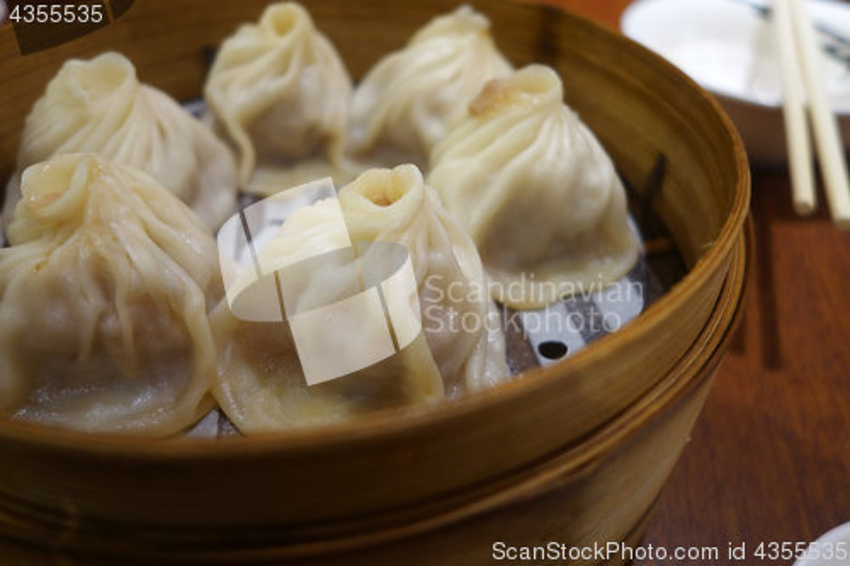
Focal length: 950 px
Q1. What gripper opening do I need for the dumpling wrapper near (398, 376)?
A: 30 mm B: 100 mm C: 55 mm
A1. C

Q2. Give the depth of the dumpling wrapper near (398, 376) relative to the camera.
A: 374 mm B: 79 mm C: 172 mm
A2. C

